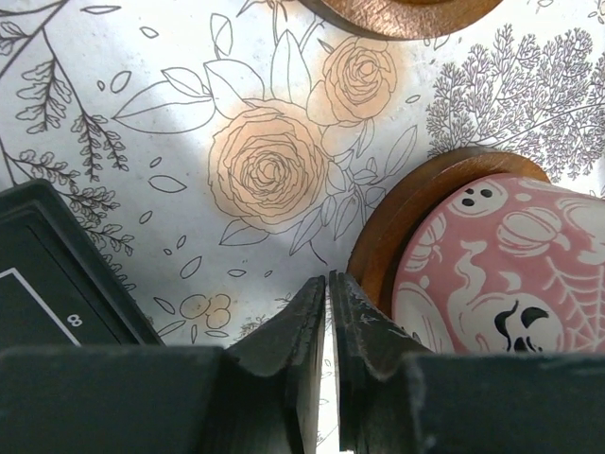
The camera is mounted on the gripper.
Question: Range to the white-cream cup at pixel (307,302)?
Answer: No white-cream cup in view, so I can't say.

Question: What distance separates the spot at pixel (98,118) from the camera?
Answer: 107 mm

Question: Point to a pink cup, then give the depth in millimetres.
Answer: (546,285), 99 mm

